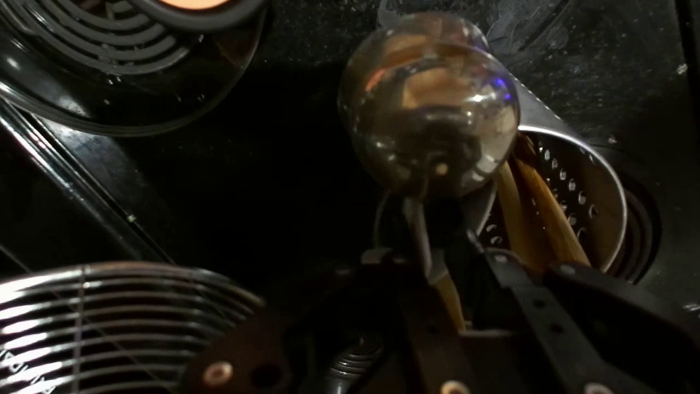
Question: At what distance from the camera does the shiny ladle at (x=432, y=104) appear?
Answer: roughly 11.0 cm

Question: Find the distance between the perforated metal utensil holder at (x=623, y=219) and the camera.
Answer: roughly 18.6 cm

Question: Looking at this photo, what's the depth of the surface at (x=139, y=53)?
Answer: roughly 32.9 cm

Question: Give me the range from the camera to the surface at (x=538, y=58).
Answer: roughly 32.2 cm

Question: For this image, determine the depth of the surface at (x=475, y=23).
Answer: roughly 31.3 cm

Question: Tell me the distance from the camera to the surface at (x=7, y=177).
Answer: roughly 36.7 cm

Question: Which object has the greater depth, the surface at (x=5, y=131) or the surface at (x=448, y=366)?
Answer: the surface at (x=5, y=131)

